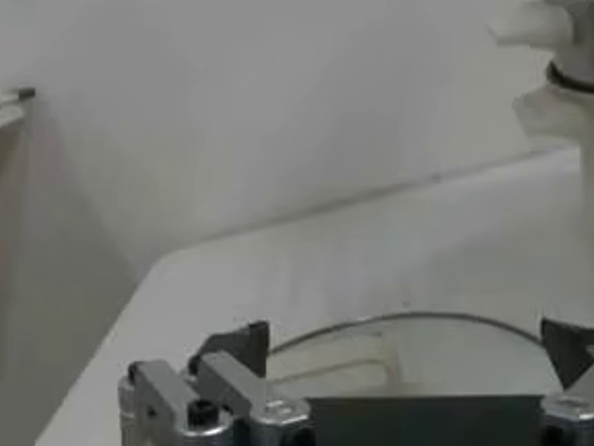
(1) For this image, determine the depth of the spot at pixel (130, 333).
(1) 132.1 centimeters
(2) 62.7 centimeters
Solution: 2
(2) Range to the spot at pixel (252, 319)?
(1) 117.1 centimeters
(2) 57.8 centimeters
Solution: 2
(3) camera to the spot at pixel (50, 98) distance pls
(1) 289.0 centimeters
(2) 78.0 centimeters
(3) 150.1 centimeters
(4) 40.5 centimeters
Solution: 2
(4) What is the distance between the spot at pixel (277, 325) and the spot at pixel (252, 319), measured point to point?
(1) 1.6 centimeters
(2) 5.0 centimeters
(3) 8.7 centimeters
(4) 2.9 centimeters
Solution: 4
